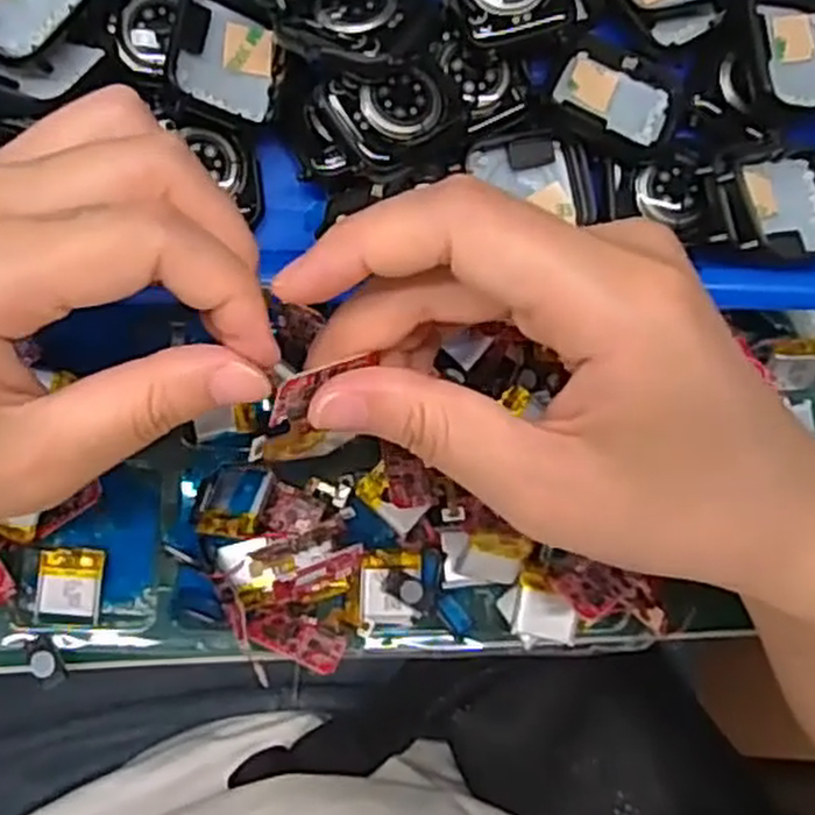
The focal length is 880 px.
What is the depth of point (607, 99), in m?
0.28
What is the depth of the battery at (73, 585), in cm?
26.6
